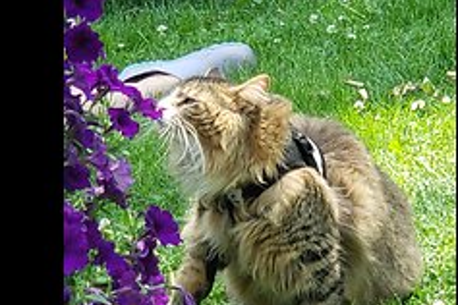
* **the long-haired tabby cat seen at <283, 209> depth estimate:** 9.8 ft
